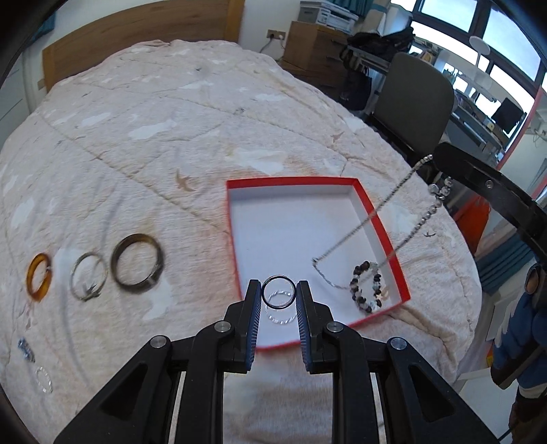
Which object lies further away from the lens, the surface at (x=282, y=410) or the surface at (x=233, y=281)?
The surface at (x=233, y=281).
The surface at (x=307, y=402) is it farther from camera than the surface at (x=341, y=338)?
Yes.
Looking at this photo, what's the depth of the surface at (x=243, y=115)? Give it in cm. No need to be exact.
Approximately 45 centimeters.
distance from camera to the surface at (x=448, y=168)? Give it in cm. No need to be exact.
Approximately 9 centimeters.
